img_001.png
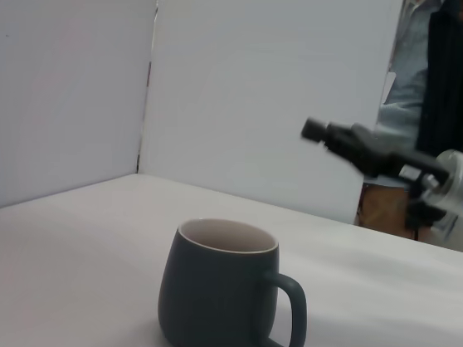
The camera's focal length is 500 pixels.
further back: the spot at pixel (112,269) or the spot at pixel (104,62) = The spot at pixel (104,62).
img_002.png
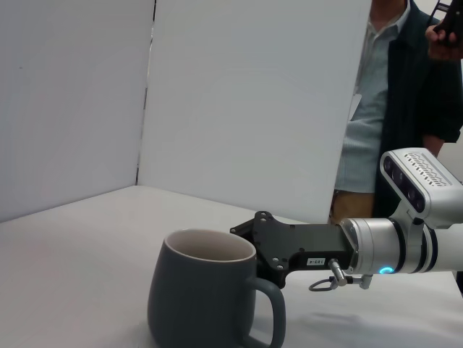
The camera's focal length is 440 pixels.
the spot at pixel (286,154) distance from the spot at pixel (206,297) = 54.4cm.
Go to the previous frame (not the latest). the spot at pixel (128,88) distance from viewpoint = 86.3cm.
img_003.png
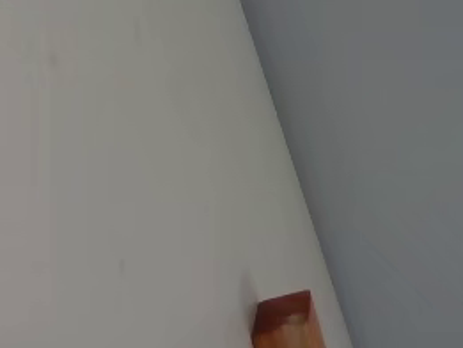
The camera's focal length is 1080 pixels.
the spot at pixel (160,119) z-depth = 25.8cm.
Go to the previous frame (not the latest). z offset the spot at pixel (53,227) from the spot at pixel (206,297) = 29.1cm.
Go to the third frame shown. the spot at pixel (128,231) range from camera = 20.0cm.
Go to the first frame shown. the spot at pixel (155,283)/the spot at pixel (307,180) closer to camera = The spot at pixel (155,283).
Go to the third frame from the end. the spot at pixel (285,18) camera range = 82.6cm.
